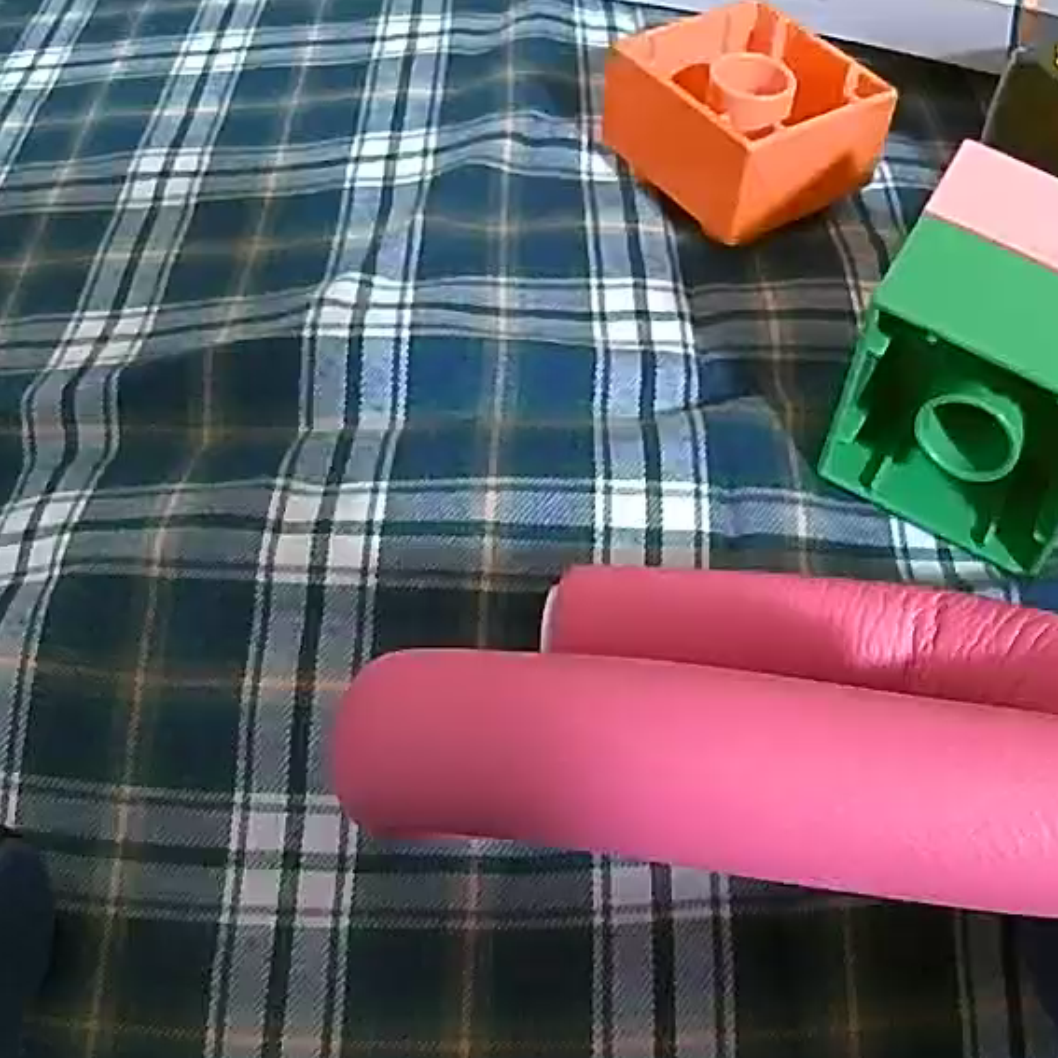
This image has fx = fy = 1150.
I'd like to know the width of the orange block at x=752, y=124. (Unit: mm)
41 millimeters
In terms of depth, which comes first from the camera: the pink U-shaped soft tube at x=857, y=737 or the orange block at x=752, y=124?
the pink U-shaped soft tube
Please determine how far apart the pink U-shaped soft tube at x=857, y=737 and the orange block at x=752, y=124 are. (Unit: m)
0.107 meters
